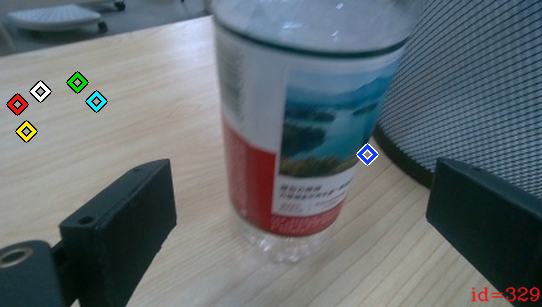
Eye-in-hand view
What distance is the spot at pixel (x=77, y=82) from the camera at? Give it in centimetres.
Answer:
27.2 cm
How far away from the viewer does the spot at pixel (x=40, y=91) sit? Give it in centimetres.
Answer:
25.8 cm
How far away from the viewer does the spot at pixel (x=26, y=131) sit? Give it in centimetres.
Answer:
22.5 cm
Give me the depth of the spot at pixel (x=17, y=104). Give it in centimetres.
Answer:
24.5 cm
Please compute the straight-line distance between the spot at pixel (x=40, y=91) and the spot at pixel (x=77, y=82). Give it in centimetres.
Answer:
3.1 cm
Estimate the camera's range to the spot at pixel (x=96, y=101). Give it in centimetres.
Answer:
25.5 cm
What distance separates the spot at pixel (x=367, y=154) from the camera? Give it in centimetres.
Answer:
23.7 cm
